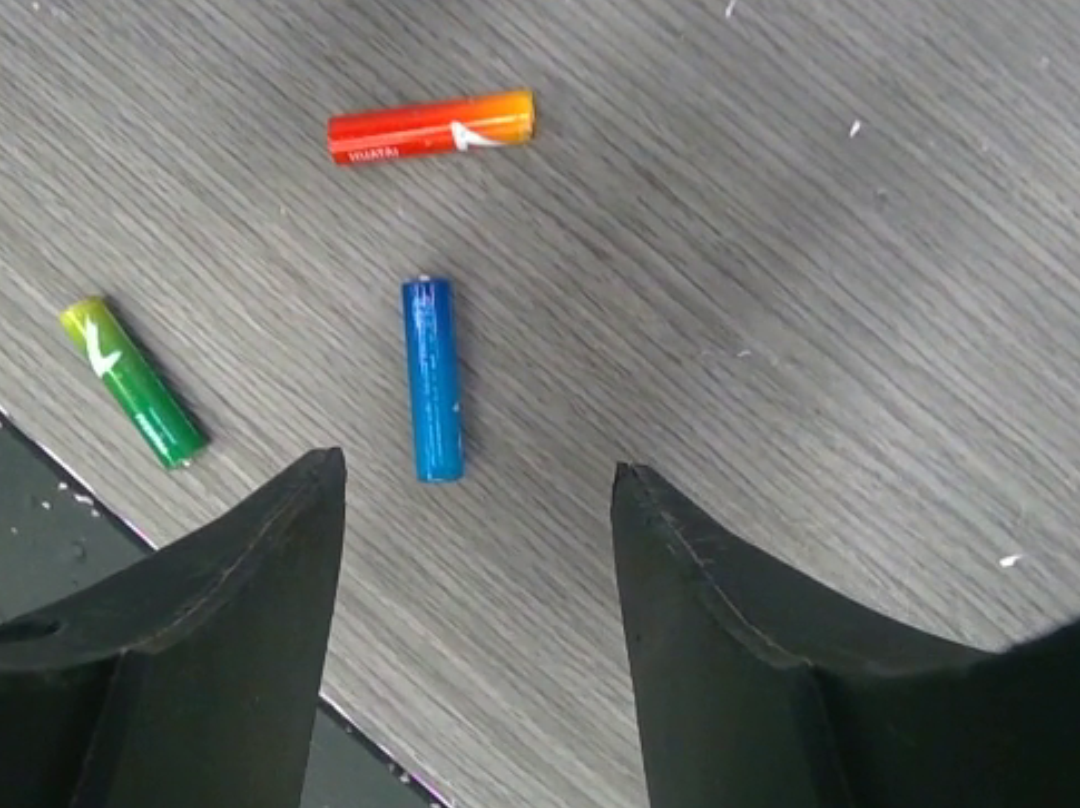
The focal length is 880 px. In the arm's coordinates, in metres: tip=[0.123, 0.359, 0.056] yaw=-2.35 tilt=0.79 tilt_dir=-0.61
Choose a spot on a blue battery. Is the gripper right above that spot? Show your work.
Blue battery: at (435, 408)
Going straight down, the gripper lands at: (509, 440)
Offset right in the image ≈ -0.014 m
Offset up in the image ≈ 0.009 m
Image right, in the arm's axes = (cos(yaw), sin(yaw)) = (cos(-2.35), sin(-2.35)) = (-0.703, -0.711)
Image up, in the arm's axes = (-sin(yaw), cos(yaw)) = (0.711, -0.703)
Move = offset right × image right + offset up × image up = -0.014 × (-0.703, -0.711) + 0.009 × (0.711, -0.703) = (0.016, 0.004) m
Target = tip + move = (0.123, 0.359) + (0.016, 0.004) = (0.139, 0.363) m
Distance to move = √(0.016² + 0.004²) = 0.016 m
Lined up (within 0.02 m)? 0.016 < 0.02, so yes
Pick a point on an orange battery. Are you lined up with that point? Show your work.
Orange battery: at (495, 119)
Going straight down, the gripper lands at: (509, 440)
Offset right in the image ≈ -0.002 m
Offset up in the image ≈ 0.066 m
Image right, in the arm's axes = (cos(yaw), sin(yaw)) = (cos(-2.35), sin(-2.35)) = (-0.703, -0.711)
Image up, in the arm's axes = (-sin(yaw), cos(yaw)) = (0.711, -0.703)
Move = offset right × image right + offset up × image up = -0.002 × (-0.703, -0.711) + 0.066 × (0.711, -0.703) = (0.048, -0.045) m
Target = tip + move = (0.123, 0.359) + (0.048, -0.045) = (0.171, 0.314) m
Distance to move = √(0.048² + (-0.045)²) = 0.066 m
Lined up (within 0.02 m)? 0.066 ≥ 0.02, so no
